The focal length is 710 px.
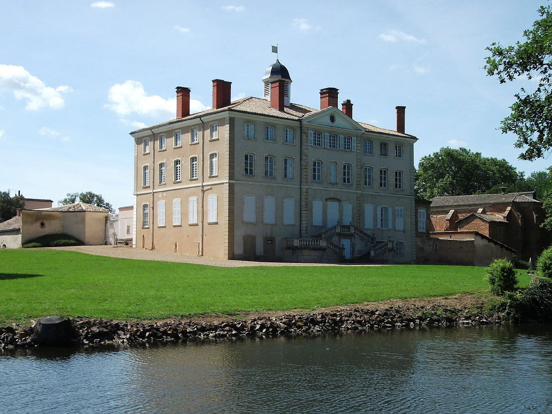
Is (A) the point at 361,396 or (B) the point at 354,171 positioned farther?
(B) the point at 354,171

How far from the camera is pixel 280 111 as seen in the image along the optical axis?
160ft

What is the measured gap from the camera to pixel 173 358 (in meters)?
15.1

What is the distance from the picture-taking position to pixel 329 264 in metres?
41.4

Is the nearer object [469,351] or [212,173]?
[469,351]

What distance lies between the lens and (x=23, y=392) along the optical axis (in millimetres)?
11982

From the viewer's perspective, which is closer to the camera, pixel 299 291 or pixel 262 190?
pixel 299 291

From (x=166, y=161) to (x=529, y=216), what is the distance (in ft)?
117

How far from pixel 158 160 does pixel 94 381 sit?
127 ft

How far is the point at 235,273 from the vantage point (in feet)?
101

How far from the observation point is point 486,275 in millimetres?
26298

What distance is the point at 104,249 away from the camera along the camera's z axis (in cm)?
4589

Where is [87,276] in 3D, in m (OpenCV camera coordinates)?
(-7.41, 2.72, 27.97)

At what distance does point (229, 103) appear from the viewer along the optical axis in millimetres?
49480

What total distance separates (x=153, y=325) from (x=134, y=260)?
20436 mm

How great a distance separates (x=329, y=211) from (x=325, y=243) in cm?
533

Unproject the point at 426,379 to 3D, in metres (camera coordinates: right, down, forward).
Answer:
(2.89, 3.32, 13.57)

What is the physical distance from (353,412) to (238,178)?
34.6 m

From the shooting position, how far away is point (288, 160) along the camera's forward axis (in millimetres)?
48024

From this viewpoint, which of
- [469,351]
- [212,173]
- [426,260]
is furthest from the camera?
[426,260]

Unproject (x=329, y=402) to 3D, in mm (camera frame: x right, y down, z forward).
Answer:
(893, 3253, 11756)

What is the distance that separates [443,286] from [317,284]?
5049mm

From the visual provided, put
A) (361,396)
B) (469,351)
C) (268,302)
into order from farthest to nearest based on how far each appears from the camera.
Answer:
(268,302) → (469,351) → (361,396)
